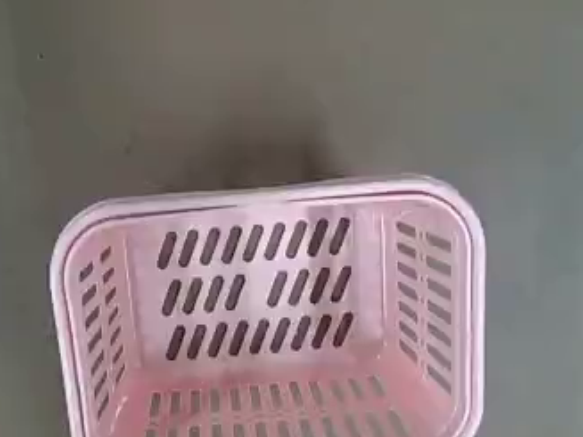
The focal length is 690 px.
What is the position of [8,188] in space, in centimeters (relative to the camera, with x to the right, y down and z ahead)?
(-23.6, -2.6, 55.8)

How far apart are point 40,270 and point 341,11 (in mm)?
325

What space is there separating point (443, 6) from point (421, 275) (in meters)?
0.215

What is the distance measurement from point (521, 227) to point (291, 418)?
0.254m

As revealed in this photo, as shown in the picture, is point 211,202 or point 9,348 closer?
point 211,202

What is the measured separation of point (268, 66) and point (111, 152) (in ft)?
0.475

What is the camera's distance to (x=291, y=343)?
23.82 inches

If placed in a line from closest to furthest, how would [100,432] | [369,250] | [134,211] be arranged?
[134,211]
[100,432]
[369,250]

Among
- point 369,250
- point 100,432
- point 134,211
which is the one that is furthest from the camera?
point 369,250

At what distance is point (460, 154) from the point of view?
1.958 ft

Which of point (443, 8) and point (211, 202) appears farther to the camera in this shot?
point (443, 8)

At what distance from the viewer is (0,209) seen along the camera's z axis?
1.835ft

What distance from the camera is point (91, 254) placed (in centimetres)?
47.6

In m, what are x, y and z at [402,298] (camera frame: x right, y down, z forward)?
(0.090, 0.067, 0.580)

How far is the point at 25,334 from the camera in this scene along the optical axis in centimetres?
57.5

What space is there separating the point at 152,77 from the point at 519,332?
0.382 m

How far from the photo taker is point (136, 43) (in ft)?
1.822

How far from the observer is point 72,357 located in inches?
17.13

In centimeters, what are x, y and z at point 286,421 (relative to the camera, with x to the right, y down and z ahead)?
(-0.4, 15.6, 52.3)

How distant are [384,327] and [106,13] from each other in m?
0.348

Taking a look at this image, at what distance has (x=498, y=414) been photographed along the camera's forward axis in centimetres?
63.2

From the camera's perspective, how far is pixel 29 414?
23.02 inches

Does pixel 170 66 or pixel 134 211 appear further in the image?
pixel 170 66
